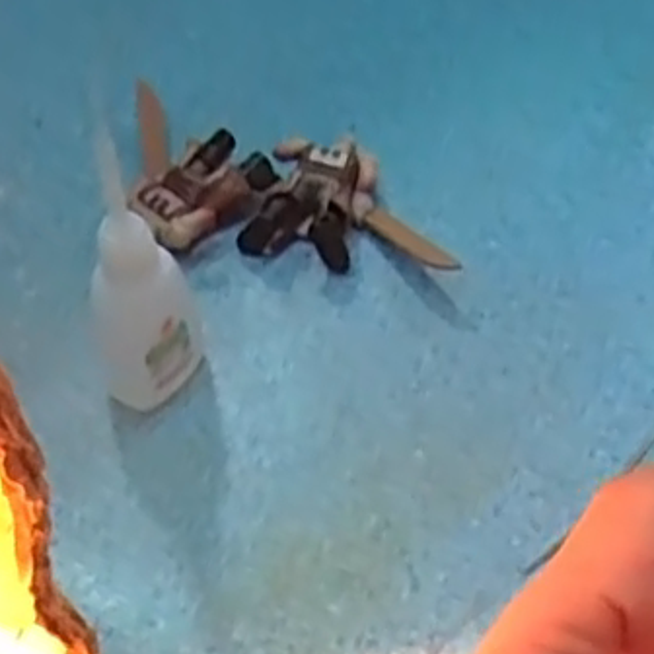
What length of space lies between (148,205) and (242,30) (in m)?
0.12

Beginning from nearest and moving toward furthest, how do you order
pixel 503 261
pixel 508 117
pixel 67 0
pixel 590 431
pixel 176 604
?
1. pixel 176 604
2. pixel 590 431
3. pixel 503 261
4. pixel 508 117
5. pixel 67 0

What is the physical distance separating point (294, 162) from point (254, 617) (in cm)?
16.3

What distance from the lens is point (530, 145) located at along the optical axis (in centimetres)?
41.9

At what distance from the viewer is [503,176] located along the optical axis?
16.09 inches

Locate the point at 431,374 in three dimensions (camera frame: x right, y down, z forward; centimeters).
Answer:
(3.3, 1.5, 35.7)

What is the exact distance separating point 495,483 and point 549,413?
31 mm

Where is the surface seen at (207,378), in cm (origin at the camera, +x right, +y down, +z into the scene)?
(-3.8, 1.6, 36.0)

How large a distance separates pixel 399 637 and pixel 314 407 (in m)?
0.08

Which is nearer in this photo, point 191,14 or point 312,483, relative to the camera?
point 312,483

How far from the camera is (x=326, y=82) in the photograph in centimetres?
44.8

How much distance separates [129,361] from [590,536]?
0.18 metres

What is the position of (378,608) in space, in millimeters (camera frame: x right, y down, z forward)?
(14, 77, 308)

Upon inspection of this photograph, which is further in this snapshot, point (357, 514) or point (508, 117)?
point (508, 117)

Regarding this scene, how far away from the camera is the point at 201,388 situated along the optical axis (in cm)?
35.7

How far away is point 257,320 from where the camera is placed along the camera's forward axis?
0.37m

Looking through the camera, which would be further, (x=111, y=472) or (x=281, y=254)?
(x=281, y=254)

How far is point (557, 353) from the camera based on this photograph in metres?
0.36

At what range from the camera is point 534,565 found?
0.31 meters

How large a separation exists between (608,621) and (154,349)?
190 mm

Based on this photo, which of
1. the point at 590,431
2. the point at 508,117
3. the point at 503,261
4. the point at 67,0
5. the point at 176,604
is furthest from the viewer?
the point at 67,0

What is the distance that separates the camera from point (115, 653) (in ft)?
0.98

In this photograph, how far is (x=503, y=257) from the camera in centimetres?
38.3
